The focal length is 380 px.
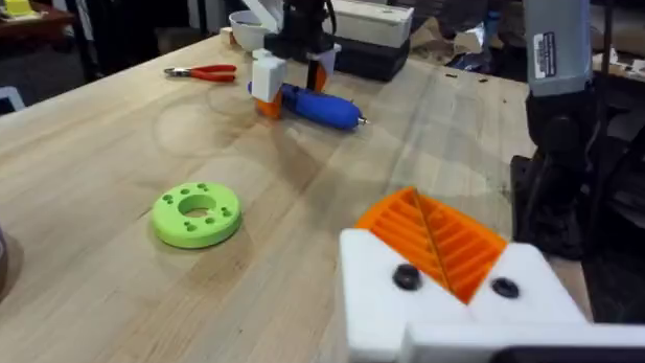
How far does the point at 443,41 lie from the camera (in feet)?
3.475

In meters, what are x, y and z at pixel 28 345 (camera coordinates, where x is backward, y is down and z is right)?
(-0.281, 0.122, -0.218)

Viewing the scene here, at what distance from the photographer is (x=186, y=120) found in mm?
584

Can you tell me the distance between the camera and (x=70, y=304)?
0.311 metres

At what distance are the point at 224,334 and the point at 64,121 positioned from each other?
1.420 ft

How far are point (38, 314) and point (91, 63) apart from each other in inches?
97.14

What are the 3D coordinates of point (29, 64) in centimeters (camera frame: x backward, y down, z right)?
(-275.1, -84.4, -211.0)

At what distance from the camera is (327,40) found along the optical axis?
1.908 feet

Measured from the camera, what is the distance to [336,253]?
384 millimetres

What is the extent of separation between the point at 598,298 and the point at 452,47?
43.03 inches

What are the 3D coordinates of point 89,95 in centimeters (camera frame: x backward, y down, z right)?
(-61.9, -13.9, -37.8)

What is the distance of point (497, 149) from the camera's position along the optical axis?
1.978ft

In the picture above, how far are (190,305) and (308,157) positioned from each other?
26.7cm

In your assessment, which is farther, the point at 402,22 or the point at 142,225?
the point at 402,22

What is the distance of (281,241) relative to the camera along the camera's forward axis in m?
0.393

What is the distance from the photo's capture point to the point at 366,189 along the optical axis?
1.574 feet

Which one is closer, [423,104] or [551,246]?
[551,246]

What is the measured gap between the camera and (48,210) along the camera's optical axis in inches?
15.64

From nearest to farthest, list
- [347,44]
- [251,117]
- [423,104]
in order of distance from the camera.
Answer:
[251,117]
[423,104]
[347,44]

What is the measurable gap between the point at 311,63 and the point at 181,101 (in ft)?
0.741

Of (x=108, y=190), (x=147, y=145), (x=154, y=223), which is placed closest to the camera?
(x=154, y=223)

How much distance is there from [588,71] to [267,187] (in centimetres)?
36.1

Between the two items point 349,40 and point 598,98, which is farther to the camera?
point 349,40
